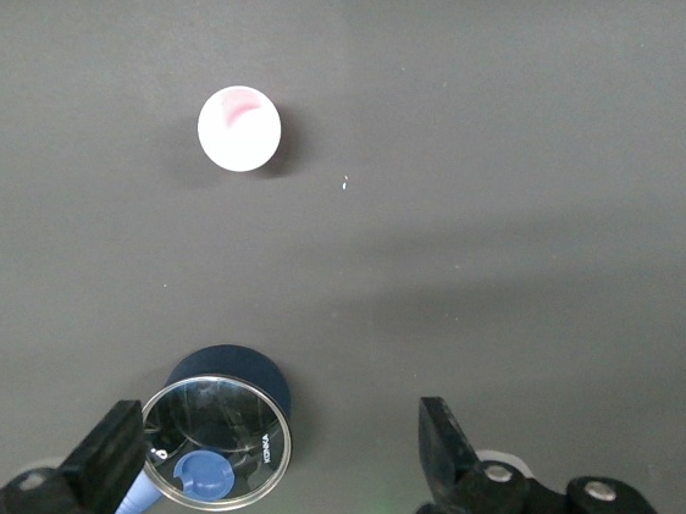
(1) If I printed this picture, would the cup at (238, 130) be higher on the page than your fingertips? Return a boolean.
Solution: True.
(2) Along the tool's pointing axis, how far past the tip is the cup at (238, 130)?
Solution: 32.6 centimetres.
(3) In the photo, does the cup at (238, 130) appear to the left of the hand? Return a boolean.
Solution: True
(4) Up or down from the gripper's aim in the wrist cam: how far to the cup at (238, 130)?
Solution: 15.6 centimetres up.
